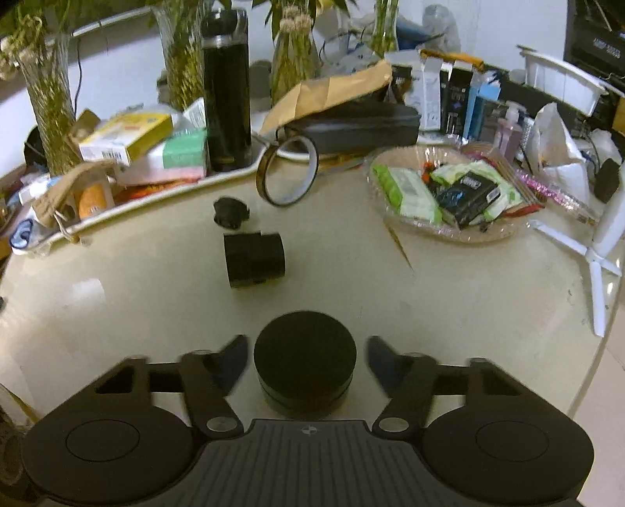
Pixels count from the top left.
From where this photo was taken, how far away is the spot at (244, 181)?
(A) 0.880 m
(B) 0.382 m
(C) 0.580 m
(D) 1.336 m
(B) 0.382 m
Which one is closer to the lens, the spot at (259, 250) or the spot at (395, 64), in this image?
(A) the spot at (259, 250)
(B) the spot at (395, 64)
(A) the spot at (259, 250)
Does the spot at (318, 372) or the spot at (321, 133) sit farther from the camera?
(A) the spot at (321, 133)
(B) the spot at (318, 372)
(A) the spot at (321, 133)
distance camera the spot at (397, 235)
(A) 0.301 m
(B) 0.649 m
(A) 0.301 m
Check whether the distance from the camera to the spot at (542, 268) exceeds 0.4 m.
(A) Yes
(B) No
(B) No
